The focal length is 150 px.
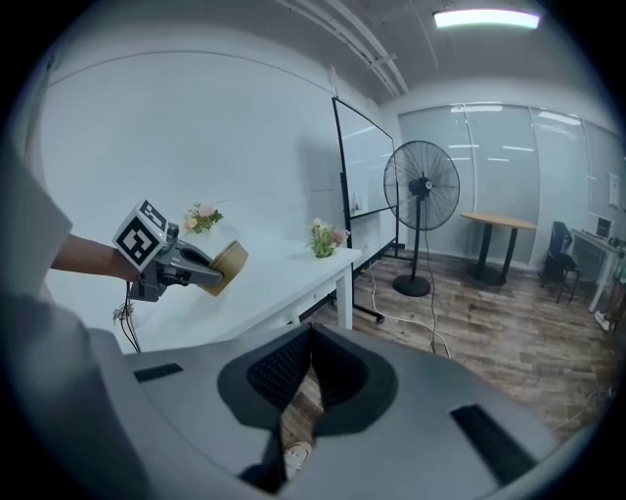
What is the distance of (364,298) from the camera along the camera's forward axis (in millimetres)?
1435

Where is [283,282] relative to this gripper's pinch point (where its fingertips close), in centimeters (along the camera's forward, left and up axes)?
(31.8, 9.1, -3.9)

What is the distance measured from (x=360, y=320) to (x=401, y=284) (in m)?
0.681

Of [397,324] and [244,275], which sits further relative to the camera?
[397,324]

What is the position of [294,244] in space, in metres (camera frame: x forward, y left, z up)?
(0.825, 0.122, 0.040)

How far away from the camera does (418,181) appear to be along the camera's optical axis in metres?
1.073

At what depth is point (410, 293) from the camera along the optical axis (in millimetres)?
1314

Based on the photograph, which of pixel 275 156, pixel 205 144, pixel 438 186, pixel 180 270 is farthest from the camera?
pixel 438 186

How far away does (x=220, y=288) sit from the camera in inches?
10.39

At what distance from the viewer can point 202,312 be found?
31.2cm

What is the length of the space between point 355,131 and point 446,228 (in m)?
2.103

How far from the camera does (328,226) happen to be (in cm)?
55.8

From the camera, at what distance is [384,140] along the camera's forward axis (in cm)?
134.7

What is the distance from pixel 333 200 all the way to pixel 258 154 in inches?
29.63

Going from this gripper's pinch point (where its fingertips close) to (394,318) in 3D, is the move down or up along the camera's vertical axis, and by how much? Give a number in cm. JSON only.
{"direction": "down", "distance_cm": 51.6}

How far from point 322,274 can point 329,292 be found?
1.084 meters

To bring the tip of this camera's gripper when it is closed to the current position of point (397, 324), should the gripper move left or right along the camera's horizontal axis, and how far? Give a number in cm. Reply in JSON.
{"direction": "right", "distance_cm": 66.3}

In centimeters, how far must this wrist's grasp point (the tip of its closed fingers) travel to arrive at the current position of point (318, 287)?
36.1

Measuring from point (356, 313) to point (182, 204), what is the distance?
1.467 m

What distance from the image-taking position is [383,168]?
1.364 metres

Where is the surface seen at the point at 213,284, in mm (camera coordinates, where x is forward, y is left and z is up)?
(238, 191, -62)

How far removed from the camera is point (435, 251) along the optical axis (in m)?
2.127

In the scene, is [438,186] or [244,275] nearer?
[244,275]

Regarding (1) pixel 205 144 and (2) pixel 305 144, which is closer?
(1) pixel 205 144

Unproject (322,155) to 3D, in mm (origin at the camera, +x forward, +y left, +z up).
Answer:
(1147, -51, 837)

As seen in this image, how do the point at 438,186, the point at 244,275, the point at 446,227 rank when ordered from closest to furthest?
the point at 244,275, the point at 438,186, the point at 446,227

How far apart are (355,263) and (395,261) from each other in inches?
32.09
